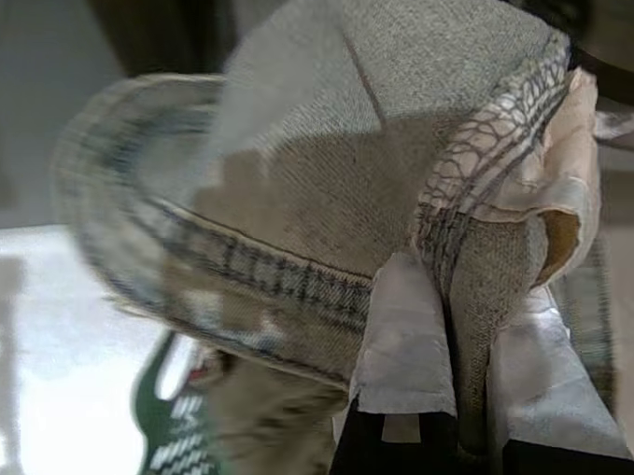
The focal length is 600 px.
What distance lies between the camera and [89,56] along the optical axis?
42.9 cm

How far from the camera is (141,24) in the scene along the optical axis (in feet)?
1.369

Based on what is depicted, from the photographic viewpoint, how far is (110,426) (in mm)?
735

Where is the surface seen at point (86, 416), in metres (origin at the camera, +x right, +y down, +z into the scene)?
(-0.268, 0.211, 0.737)

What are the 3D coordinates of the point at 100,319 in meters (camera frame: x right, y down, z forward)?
(-0.259, 0.100, 0.764)

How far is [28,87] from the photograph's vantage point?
46.1cm

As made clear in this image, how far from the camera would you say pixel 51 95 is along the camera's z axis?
47.5 centimetres

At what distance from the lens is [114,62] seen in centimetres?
44.0

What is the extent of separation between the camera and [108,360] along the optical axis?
75.3cm

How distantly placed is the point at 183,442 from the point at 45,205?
352 mm

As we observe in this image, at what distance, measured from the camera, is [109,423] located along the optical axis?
0.736m

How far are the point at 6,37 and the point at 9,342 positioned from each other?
1.507 feet

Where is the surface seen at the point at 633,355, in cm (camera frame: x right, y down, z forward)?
(44.9, 16.7, 79.6)

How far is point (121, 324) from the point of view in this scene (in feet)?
2.525
